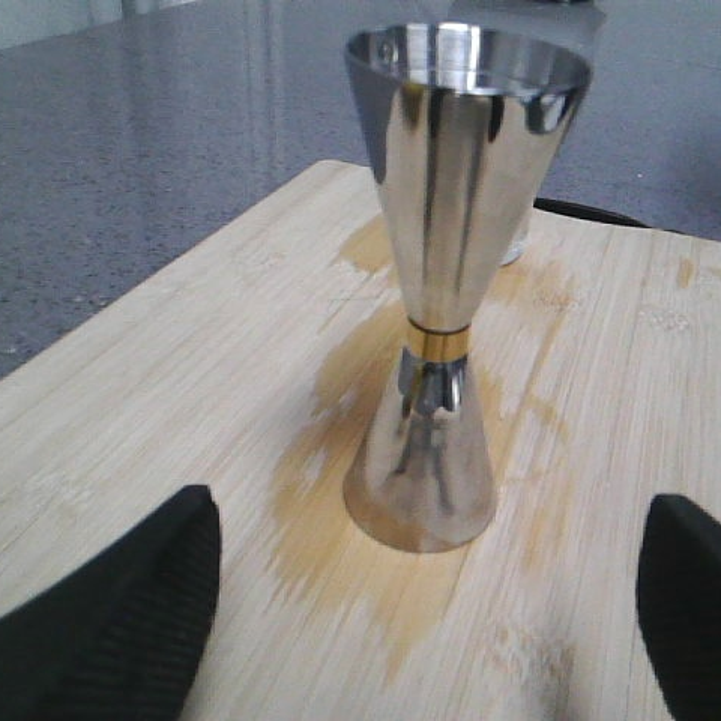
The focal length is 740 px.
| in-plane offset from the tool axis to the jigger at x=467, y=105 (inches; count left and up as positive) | -0.2, 2.5 |
